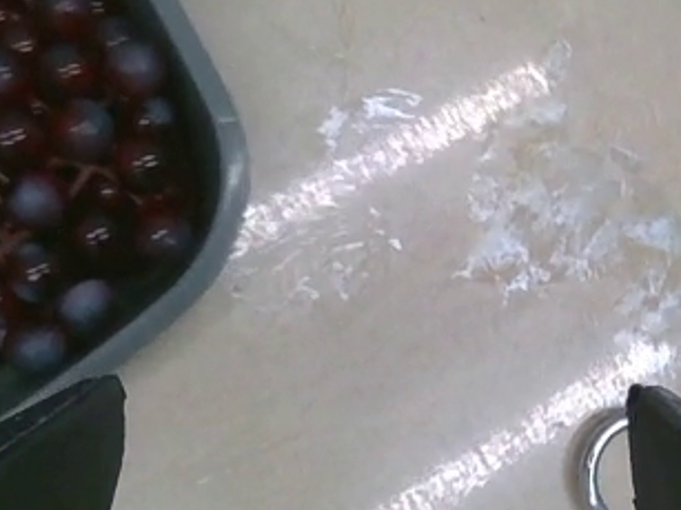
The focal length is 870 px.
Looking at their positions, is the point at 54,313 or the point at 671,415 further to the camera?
the point at 54,313

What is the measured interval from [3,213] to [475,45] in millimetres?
200

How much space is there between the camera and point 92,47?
0.296 metres

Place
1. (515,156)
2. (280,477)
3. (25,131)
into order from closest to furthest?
(25,131)
(280,477)
(515,156)

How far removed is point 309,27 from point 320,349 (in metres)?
0.131

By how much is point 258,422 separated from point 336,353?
1.59 inches

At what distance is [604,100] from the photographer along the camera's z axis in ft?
1.237

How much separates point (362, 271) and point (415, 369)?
4.6 cm

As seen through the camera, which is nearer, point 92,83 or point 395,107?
point 92,83

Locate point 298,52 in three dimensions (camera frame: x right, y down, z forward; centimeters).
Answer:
(-1.7, -8.3, 35.6)

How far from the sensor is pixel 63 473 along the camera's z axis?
12.5 centimetres

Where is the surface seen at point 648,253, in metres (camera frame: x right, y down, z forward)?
(0.138, -0.001, 0.375)

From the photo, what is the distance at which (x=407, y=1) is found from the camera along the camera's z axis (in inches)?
14.40

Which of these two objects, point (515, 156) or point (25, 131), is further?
point (515, 156)

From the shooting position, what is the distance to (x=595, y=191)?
0.373m

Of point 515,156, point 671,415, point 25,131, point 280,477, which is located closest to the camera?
point 671,415

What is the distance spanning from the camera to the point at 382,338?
0.352 m

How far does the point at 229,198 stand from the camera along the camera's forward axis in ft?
0.929

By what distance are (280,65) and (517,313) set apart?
14.2 cm

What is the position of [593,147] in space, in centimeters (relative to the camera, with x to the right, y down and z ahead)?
(11.2, -4.8, 37.5)

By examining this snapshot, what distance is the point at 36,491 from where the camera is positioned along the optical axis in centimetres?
11.7

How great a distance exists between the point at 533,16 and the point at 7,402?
10.27 inches

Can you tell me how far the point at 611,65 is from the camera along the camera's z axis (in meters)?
0.379
